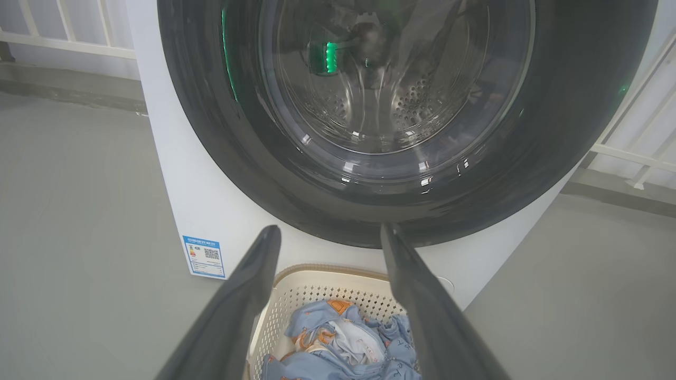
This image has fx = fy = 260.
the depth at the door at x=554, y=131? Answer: roughly 271 mm
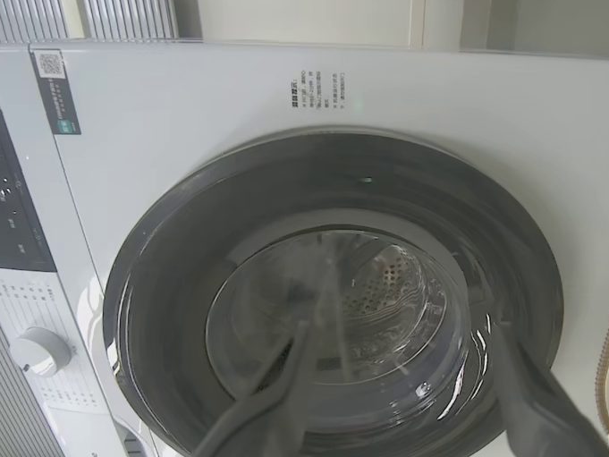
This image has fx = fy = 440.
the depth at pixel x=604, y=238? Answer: roughly 422 mm
